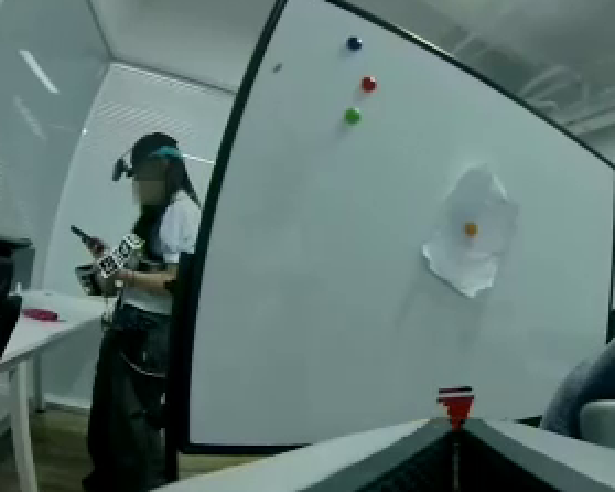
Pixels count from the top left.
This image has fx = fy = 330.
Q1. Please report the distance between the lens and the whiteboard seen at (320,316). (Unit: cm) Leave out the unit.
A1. 61.3

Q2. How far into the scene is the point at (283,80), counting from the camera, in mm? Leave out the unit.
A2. 634

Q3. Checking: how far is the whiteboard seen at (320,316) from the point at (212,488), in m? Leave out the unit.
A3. 0.545

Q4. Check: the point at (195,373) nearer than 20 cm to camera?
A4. no

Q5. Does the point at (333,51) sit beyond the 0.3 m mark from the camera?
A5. yes

